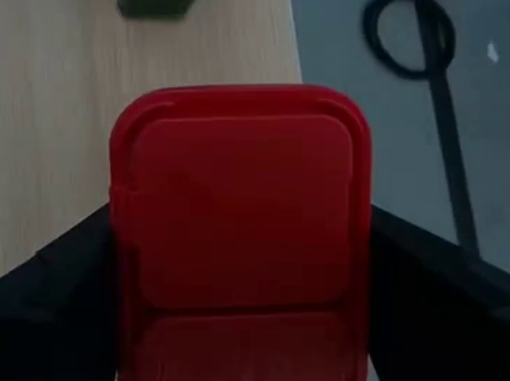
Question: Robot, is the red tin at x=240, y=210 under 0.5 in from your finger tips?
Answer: No.

